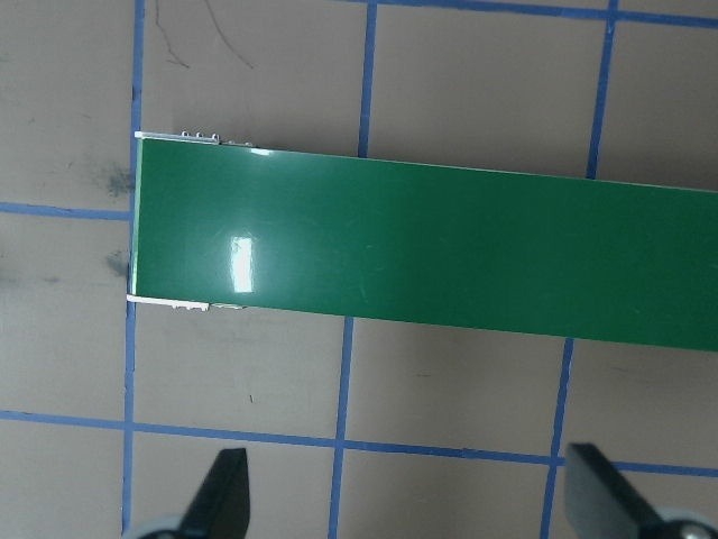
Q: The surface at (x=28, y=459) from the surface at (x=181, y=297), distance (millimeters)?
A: 300 mm
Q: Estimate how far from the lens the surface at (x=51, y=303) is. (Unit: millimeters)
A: 569 mm
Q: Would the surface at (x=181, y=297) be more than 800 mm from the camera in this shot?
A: No
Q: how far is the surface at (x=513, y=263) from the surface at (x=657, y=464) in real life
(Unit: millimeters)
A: 304 mm
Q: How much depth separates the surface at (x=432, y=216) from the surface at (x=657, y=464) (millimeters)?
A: 93 mm
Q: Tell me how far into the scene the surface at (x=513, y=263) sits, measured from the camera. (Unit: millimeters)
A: 483 mm
